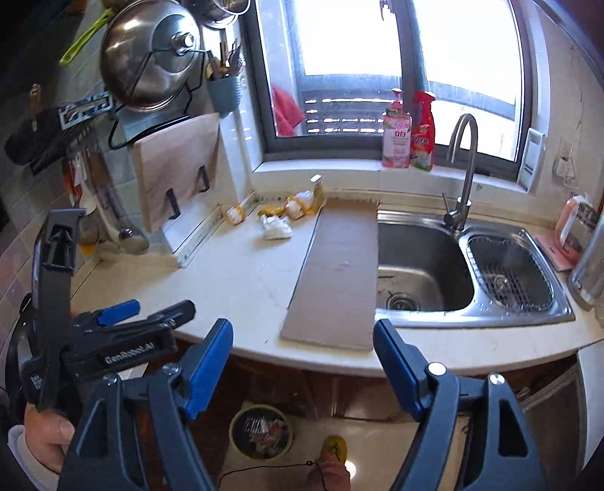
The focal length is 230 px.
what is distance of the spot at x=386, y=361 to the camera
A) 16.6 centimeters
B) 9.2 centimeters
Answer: B)
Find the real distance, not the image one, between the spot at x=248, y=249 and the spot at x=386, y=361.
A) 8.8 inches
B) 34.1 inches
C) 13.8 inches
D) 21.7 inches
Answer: D)
